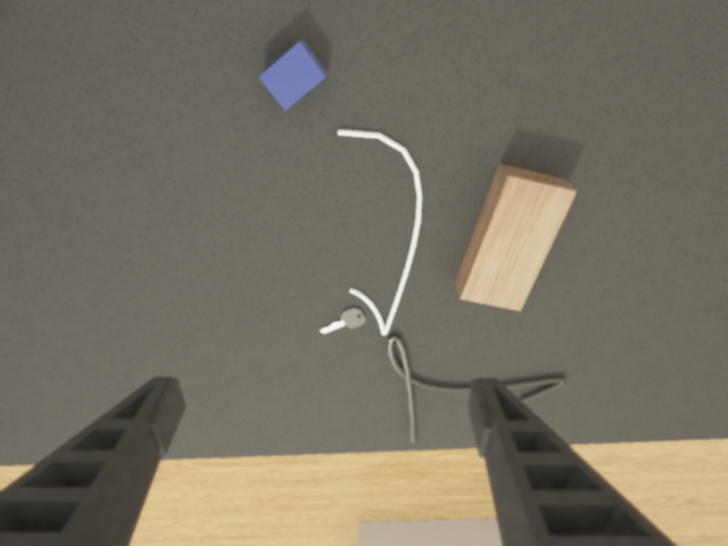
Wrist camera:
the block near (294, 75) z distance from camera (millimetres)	316
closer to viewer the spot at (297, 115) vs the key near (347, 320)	spot at (297, 115)
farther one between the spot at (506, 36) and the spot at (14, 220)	spot at (14, 220)
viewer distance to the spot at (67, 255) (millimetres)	411
